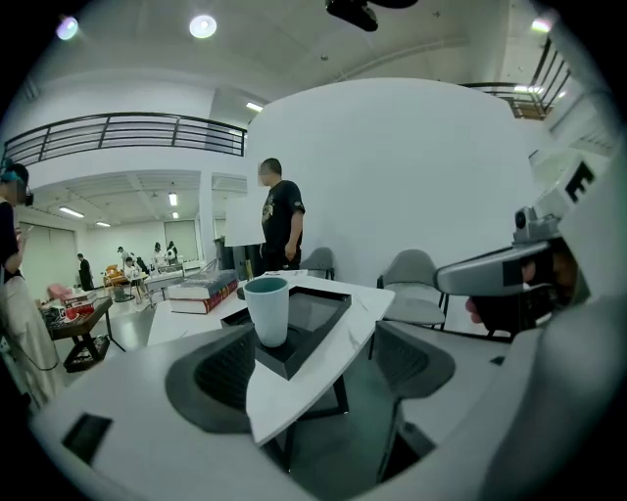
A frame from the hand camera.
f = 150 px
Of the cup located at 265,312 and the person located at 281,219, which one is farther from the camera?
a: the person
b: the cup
a
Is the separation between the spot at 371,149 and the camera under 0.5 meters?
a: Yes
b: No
b
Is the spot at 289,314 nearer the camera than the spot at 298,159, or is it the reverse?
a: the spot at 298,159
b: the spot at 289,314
b
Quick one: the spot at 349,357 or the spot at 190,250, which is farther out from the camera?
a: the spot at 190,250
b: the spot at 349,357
a
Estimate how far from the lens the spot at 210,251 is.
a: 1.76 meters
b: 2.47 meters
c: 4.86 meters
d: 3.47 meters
b
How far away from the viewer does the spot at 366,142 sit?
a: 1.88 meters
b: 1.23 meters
b
